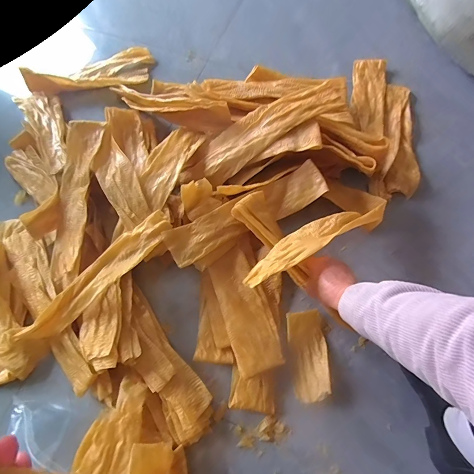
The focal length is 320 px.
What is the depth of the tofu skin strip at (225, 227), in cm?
64.8
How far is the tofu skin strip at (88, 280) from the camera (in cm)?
59.1
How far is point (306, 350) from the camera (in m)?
0.585
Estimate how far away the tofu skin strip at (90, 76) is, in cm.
86.1
